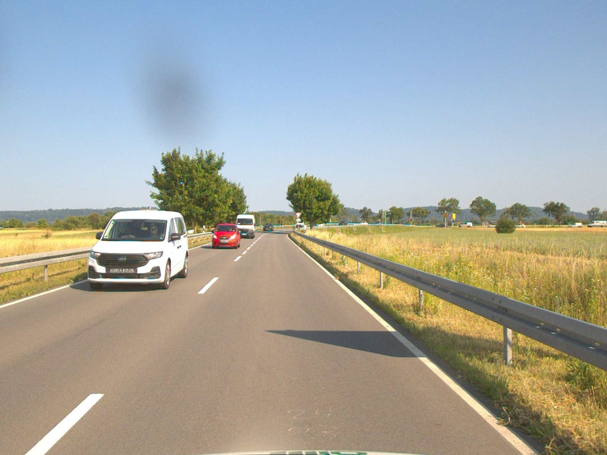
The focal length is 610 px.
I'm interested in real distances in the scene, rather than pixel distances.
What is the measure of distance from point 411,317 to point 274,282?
22.4 feet

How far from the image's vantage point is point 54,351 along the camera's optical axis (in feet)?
23.8

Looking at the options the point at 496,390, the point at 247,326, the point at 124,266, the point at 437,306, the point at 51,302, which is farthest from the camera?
the point at 124,266

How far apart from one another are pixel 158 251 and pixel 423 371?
9278mm

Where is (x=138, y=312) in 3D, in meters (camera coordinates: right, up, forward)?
(-2.88, -1.41, 10.59)

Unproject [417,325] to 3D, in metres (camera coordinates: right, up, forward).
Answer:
(1.67, -1.37, 9.08)

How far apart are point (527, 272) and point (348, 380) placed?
27.4 feet

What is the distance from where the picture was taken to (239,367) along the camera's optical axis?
6554mm

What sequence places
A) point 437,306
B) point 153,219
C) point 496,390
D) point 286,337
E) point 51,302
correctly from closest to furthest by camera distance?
point 496,390 < point 286,337 < point 437,306 < point 51,302 < point 153,219

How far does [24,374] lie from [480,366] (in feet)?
15.5

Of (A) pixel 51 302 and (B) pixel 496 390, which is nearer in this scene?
(B) pixel 496 390

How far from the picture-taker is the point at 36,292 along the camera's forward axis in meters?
13.3

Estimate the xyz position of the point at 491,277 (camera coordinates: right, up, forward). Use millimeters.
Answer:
(4300, -1088, 14128)

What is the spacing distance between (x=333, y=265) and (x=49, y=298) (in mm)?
11737

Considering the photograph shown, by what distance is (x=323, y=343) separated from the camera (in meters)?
8.08

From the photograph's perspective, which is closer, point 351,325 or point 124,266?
point 351,325

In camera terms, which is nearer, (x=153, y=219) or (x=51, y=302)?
(x=51, y=302)

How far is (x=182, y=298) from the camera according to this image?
12.5m

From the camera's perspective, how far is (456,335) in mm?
8515

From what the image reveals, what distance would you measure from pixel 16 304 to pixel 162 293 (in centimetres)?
298

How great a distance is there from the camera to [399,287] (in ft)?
51.4

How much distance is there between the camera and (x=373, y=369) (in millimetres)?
6576

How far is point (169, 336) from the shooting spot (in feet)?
27.2
